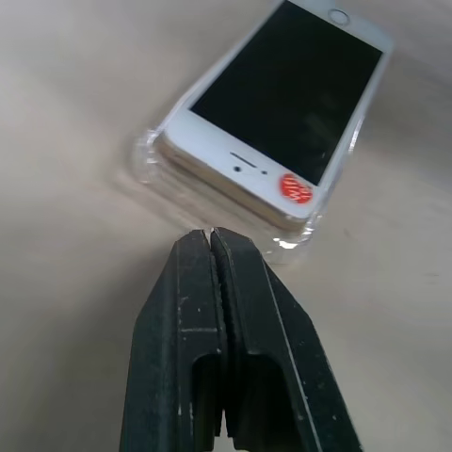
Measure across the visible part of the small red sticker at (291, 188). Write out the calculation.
Physical span: about 1.1 cm
Endpoints: (279, 179), (308, 201)
Span in the image = sqrt((308 - 279)^2 + (201 - 179)^2) = 36 px
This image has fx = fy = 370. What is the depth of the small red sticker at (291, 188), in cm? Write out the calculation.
Distance = focal length * physical span / span in the image = 370 * 1.1 / 36 = 11.3 cm
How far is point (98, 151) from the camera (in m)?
0.115
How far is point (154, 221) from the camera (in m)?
0.111
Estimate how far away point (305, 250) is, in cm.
11.6
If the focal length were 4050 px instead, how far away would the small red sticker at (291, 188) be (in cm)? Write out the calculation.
Distance = focal length * physical span / span in the image = 4050 * 1.1 / 36 = 123.8 cm
